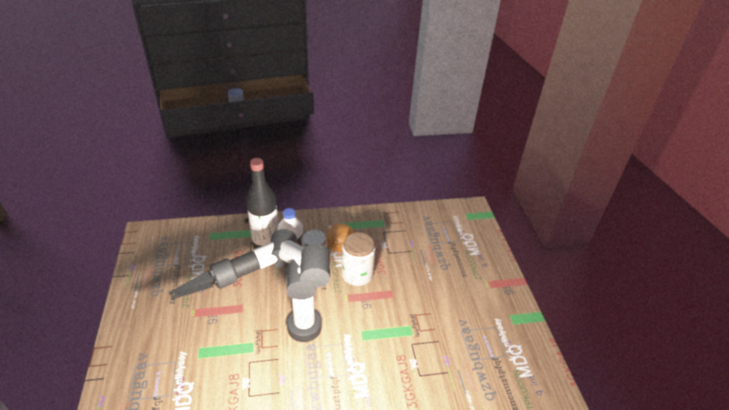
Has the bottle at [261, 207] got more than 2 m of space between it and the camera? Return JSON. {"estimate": false}
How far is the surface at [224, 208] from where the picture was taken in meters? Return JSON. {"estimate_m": 2.71}
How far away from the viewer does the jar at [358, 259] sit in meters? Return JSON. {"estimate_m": 1.33}
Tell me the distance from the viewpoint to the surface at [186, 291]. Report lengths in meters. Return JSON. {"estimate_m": 1.22}
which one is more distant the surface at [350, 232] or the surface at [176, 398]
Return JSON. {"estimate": "surface at [350, 232]"}
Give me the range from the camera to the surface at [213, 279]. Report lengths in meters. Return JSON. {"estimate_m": 1.21}
